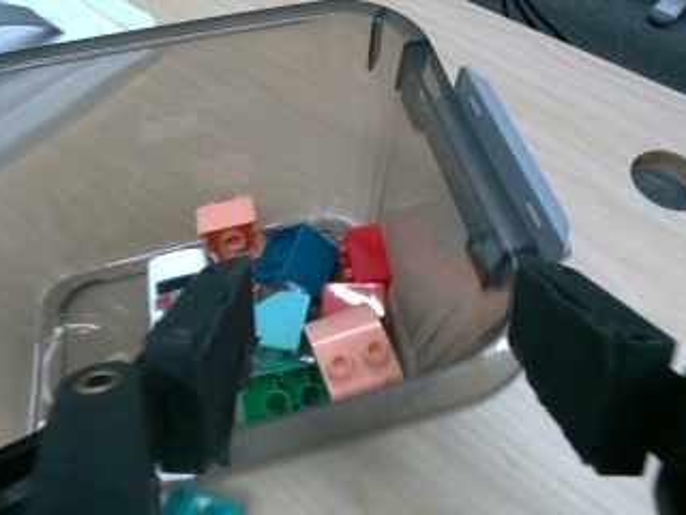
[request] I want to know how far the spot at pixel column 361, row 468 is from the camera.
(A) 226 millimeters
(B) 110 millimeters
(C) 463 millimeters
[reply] A
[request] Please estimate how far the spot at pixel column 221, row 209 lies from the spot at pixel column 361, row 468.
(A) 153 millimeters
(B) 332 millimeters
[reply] A
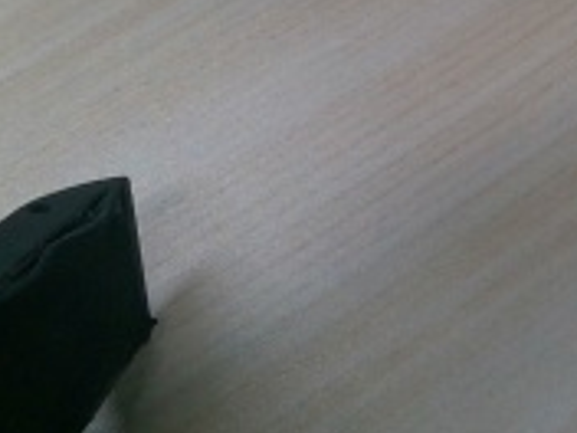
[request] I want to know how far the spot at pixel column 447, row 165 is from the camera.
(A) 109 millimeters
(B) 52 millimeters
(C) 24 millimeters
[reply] A
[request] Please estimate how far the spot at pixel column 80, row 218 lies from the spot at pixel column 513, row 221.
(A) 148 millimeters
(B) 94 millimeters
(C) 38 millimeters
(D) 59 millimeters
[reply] D
